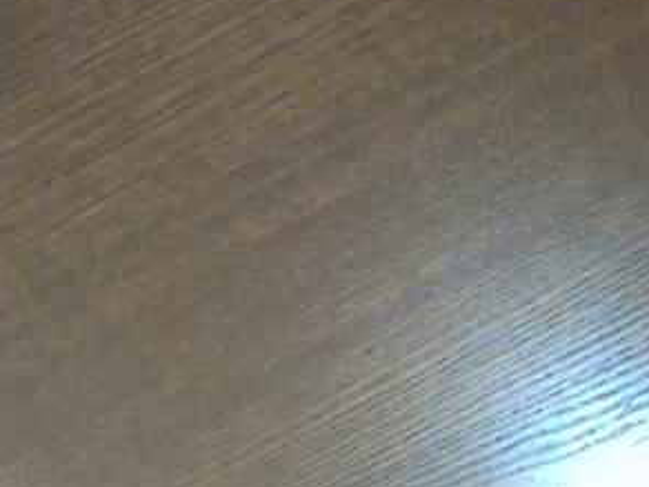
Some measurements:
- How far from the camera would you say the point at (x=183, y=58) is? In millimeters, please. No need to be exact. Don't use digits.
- two hundred thirty-seven millimetres
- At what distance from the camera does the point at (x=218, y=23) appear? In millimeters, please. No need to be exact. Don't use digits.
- two hundred thirty-eight millimetres
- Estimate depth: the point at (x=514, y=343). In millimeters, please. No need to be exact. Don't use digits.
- two hundred sixty-two millimetres
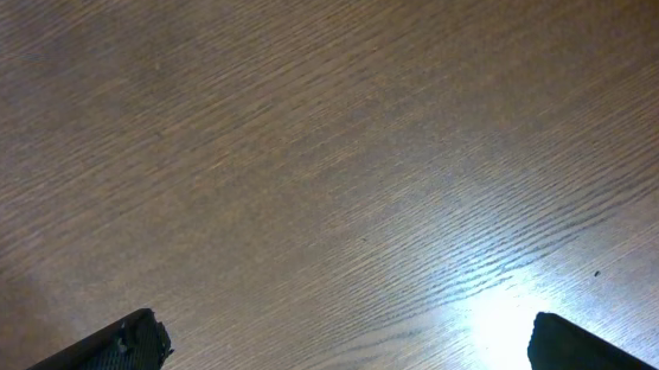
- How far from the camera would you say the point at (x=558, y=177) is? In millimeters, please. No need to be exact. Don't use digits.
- two hundred sixty-two millimetres
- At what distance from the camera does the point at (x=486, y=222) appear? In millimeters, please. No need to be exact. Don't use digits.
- two hundred sixty-one millimetres
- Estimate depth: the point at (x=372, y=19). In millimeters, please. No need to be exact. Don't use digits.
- two hundred thirty-nine millimetres
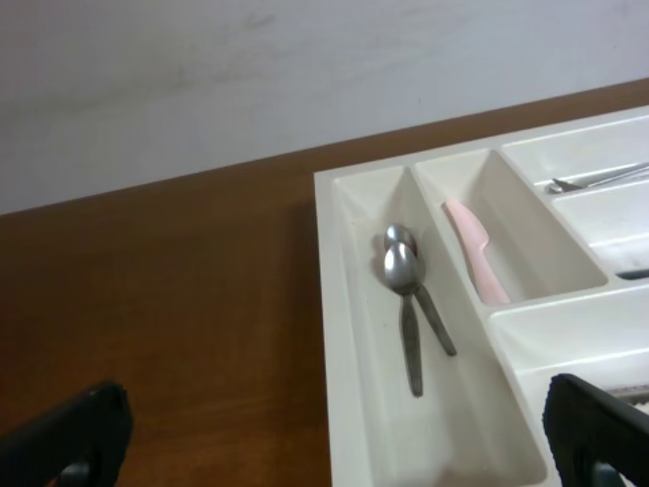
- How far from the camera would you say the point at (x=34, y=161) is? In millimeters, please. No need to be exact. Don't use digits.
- six hundred twelve millimetres
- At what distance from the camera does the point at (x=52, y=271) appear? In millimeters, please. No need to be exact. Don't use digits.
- four hundred ninety-four millimetres
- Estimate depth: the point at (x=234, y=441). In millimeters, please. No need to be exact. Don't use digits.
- two hundred seventy-six millimetres
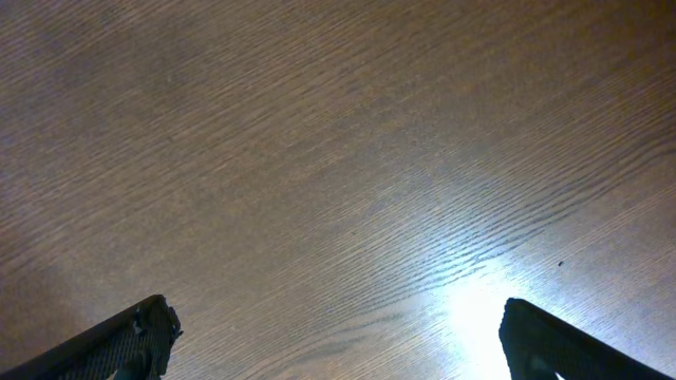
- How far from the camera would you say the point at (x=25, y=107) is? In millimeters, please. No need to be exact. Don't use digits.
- two hundred eighteen millimetres
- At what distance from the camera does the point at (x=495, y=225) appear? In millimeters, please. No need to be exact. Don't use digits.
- two hundred seventy millimetres
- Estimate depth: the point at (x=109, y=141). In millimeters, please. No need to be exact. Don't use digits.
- two hundred twenty-seven millimetres
